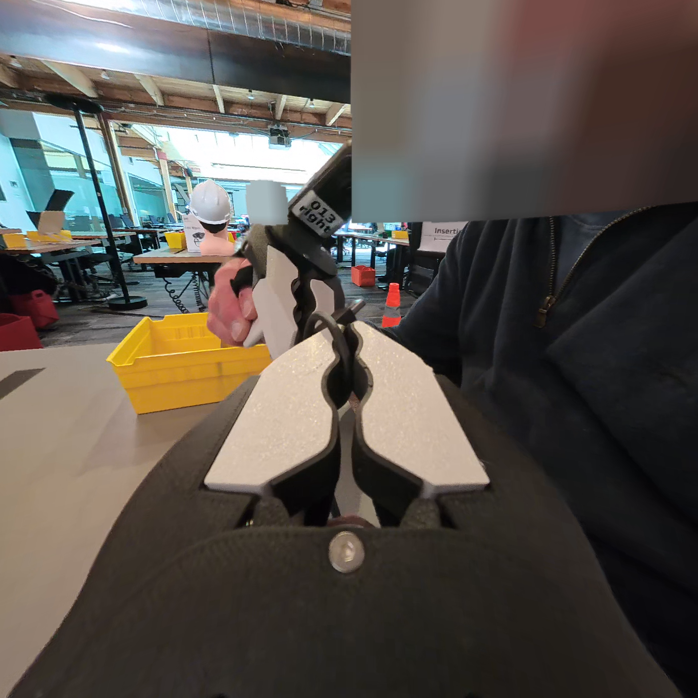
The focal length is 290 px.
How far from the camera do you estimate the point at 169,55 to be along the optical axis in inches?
123.30

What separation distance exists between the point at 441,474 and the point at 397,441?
0.48 inches

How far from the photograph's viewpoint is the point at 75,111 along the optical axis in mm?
2668

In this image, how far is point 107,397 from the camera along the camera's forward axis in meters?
0.503

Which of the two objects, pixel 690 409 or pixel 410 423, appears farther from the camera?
pixel 690 409

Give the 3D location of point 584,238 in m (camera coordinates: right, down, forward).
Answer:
(0.216, -0.101, 0.269)

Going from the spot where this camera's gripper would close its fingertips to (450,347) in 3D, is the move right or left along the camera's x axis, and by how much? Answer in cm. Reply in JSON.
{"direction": "right", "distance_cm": 15.7}

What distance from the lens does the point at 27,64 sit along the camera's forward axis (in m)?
4.754

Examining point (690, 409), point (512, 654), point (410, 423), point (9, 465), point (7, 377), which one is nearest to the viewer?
point (512, 654)

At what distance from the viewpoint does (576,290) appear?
27.1cm

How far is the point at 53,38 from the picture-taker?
2.872 meters

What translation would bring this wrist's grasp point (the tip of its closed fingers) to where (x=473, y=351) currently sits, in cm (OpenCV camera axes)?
(16.3, 1.4, 24.0)

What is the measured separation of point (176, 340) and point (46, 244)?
11.430 feet

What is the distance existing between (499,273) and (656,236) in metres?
0.137

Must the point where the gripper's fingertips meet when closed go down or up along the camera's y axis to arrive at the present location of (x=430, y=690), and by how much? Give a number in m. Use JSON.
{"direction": "down", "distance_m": 0.053}

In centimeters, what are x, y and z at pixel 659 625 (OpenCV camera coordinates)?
(21.0, 18.7, 19.8)

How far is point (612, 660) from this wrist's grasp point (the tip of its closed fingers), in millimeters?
121

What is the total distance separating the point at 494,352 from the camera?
0.329 metres

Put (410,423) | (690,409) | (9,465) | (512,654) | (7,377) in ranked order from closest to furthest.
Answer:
(512,654), (410,423), (690,409), (9,465), (7,377)

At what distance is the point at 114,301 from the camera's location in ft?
10.949

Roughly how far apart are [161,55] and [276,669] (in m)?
4.842

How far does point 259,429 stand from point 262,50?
4.736 meters

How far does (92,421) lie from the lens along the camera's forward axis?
17.51 inches

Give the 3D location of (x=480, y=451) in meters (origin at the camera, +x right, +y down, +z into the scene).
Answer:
(0.031, 0.024, 0.070)

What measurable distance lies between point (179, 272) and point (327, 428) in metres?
1.977

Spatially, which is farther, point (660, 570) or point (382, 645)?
point (660, 570)
